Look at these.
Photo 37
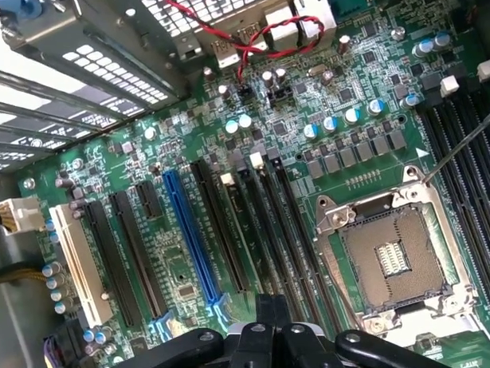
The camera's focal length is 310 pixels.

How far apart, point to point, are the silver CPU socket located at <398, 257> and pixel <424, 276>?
0.7 inches
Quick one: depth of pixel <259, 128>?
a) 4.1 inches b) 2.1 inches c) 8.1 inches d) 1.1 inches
c)
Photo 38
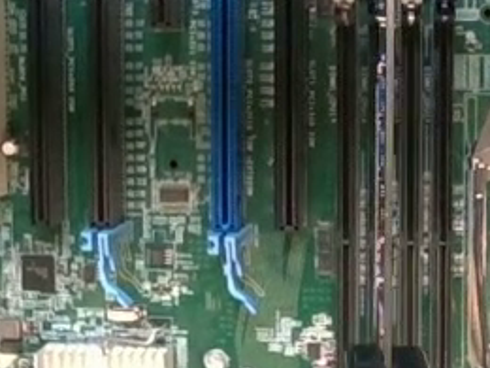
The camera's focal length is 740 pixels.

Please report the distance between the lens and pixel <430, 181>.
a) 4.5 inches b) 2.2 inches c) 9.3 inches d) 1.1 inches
c)
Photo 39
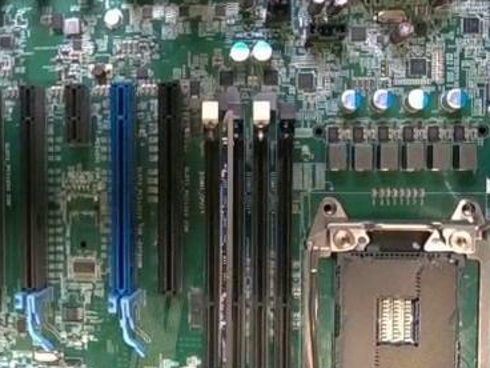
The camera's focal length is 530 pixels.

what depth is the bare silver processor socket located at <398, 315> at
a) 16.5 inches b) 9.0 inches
b)
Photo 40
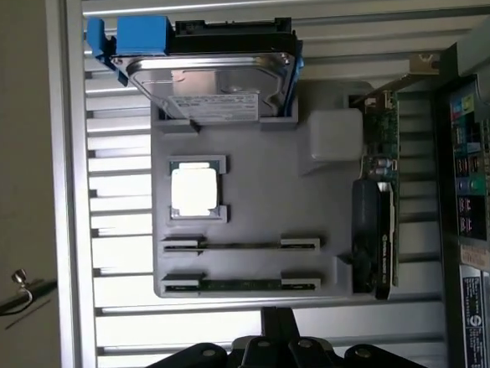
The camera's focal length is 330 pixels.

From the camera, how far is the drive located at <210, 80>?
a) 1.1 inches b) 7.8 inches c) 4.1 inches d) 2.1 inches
b)
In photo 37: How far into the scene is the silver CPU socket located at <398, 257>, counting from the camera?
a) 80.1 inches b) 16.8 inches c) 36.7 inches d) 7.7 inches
d)
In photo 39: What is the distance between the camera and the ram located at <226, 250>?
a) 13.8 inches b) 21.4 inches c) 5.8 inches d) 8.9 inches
d)
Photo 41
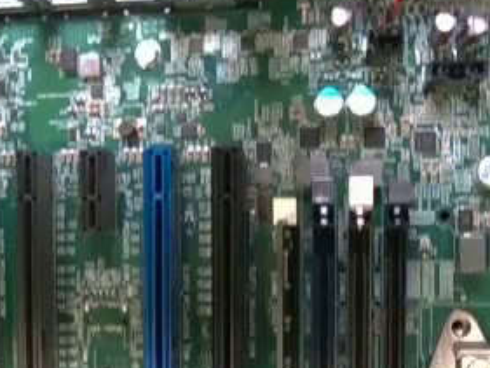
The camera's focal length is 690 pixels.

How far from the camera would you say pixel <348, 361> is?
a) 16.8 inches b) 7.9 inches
b)
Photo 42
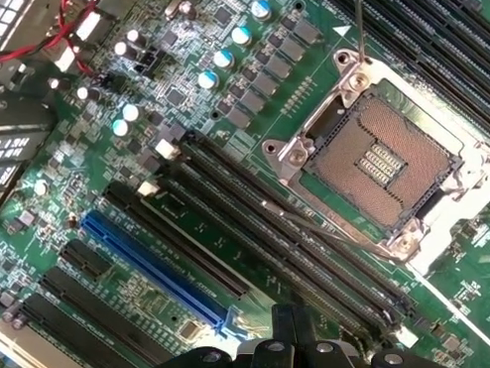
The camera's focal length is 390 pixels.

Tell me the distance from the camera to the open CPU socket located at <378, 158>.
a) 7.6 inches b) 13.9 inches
a)
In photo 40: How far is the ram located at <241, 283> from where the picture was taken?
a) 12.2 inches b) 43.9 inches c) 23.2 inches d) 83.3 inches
a)
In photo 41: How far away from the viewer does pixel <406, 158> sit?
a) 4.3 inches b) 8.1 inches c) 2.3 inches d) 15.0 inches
b)
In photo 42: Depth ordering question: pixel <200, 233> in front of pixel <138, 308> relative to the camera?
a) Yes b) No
a)
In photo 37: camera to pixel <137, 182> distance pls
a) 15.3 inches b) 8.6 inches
b)
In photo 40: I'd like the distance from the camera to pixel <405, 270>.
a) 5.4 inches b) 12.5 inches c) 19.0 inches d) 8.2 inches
b)
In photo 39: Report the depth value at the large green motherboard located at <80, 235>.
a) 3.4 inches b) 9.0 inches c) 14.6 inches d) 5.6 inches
b)
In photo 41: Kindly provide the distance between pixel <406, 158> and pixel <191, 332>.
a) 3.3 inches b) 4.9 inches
a)
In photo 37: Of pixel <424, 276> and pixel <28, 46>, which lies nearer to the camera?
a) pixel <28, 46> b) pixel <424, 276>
a)
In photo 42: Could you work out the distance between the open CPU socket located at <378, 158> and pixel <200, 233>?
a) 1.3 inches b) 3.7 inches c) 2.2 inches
b)
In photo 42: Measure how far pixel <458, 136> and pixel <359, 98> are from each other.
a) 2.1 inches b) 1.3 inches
a)
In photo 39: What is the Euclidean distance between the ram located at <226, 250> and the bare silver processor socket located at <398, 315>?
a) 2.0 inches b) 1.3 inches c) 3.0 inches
c)
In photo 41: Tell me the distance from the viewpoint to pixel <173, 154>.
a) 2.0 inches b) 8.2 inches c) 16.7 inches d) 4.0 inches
b)
